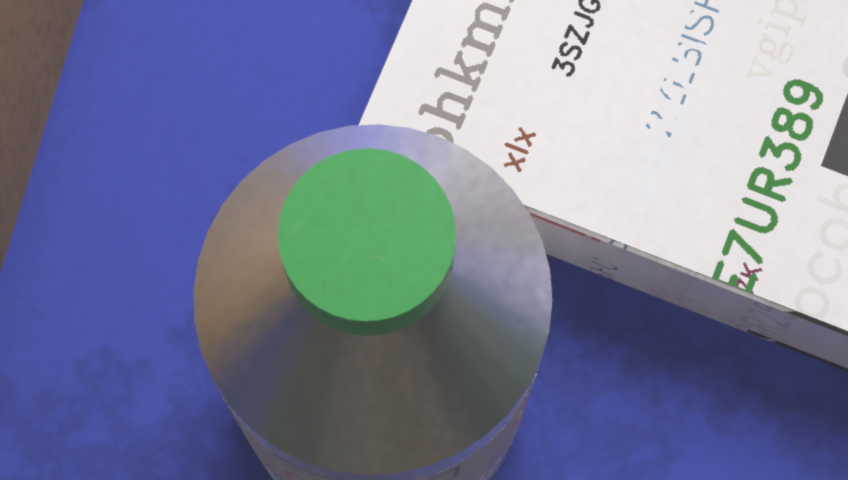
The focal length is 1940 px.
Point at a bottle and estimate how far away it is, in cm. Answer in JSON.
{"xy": [374, 308], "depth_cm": 32.4}
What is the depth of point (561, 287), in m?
0.490
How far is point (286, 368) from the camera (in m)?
0.353
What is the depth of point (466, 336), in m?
0.352
